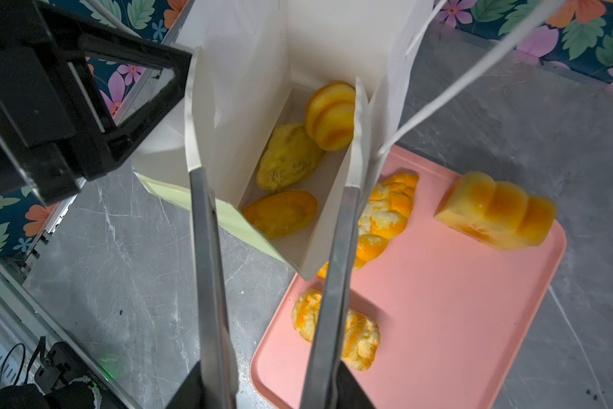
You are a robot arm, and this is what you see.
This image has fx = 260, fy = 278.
**From the tips of the fingers, how far is it to the flaky pastry located at (359, 342), in cm?**
about 26.3 centimeters

**Which side of the fingers is the braided loaf located at (385, 215) on, and how far over, in cm?**
right 15.5 centimeters

**How far does the camera sit from the seeded bun located at (290, 162), in cm?**
about 36.3 centimeters

**how far to the square loaf located at (498, 217) from the fingertips
I need it in cm.**
about 32.2 centimeters

**The seeded bun located at (290, 162) is to the right of the end effector, true? (yes/no)**
yes

**how far ahead of the gripper tips is the braided loaf located at (385, 215) along its axis
I need it in cm.**
about 24.8 centimeters

